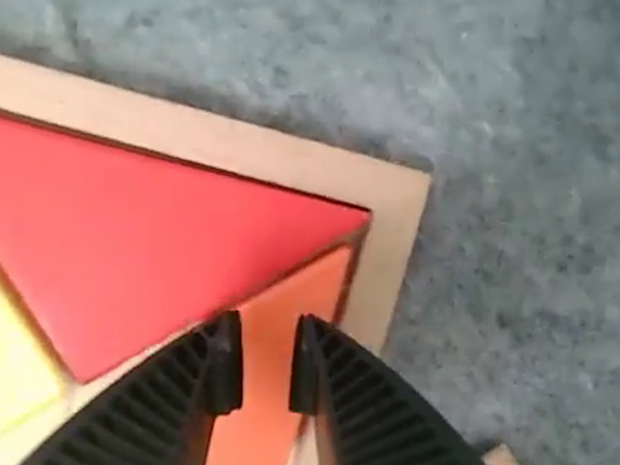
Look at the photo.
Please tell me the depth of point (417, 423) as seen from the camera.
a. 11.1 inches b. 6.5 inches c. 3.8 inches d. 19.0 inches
c
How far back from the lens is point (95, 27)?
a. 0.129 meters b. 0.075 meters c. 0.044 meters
a
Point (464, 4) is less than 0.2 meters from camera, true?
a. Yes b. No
a
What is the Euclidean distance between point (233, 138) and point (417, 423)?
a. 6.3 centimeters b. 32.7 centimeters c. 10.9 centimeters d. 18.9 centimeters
a
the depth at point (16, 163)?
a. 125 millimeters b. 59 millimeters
a
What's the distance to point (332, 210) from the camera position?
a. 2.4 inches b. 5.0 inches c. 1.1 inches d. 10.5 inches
b
